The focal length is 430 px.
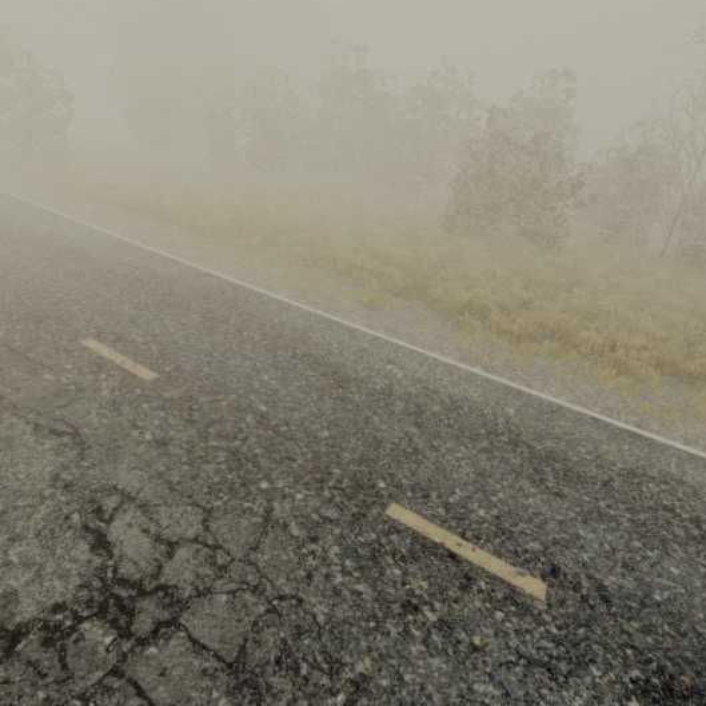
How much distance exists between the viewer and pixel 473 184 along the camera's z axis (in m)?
16.2

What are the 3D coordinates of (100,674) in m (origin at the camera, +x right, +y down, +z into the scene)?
(-1.62, 2.06, 2.91)

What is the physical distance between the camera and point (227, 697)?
286 centimetres

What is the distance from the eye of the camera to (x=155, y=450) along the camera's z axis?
459cm

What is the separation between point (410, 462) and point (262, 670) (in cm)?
245

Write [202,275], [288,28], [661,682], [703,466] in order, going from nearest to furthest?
1. [661,682]
2. [703,466]
3. [202,275]
4. [288,28]

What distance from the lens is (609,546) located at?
4.21 metres

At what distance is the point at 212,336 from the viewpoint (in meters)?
6.87

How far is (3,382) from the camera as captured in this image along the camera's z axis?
5.26m

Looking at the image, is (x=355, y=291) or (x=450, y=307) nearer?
(x=450, y=307)

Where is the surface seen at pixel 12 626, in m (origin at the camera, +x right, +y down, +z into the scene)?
(-2.33, 1.87, 3.09)

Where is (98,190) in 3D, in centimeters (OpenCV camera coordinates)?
(-933, -601, 1561)

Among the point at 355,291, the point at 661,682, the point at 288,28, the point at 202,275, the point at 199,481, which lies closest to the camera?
the point at 661,682

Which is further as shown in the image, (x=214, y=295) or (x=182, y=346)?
(x=214, y=295)

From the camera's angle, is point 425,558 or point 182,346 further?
point 182,346

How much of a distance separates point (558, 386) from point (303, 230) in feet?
31.4

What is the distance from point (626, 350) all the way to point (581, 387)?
7.64ft

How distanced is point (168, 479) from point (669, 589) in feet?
15.6

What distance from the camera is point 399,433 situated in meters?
5.34

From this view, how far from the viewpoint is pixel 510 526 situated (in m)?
4.27

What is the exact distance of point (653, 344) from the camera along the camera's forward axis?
9439 mm

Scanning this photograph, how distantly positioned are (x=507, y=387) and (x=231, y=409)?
4.26m
